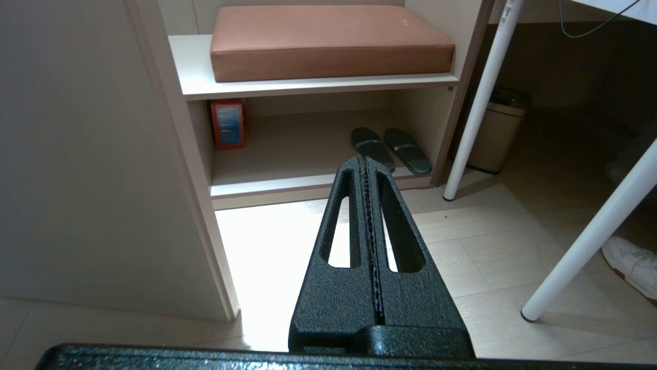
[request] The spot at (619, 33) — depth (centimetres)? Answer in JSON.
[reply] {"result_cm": 164.2}
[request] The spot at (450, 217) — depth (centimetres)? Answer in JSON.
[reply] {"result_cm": 116.4}
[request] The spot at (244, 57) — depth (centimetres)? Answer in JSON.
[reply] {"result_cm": 88.5}
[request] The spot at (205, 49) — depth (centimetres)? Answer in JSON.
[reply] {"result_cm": 108.1}
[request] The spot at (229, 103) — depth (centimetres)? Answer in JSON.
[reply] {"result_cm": 118.9}
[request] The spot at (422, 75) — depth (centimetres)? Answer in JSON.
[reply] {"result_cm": 101.5}
